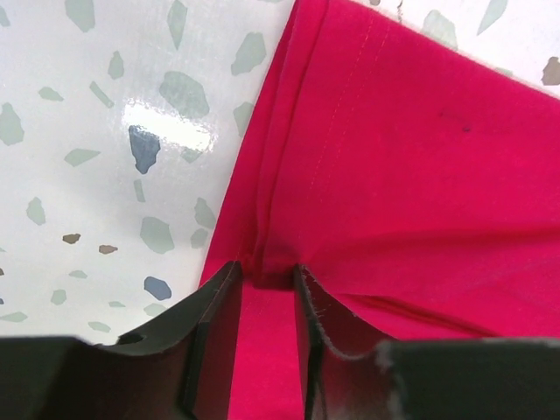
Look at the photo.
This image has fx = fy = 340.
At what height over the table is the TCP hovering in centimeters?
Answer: About 1.6cm
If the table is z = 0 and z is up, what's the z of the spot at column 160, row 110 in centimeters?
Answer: About 0.0cm
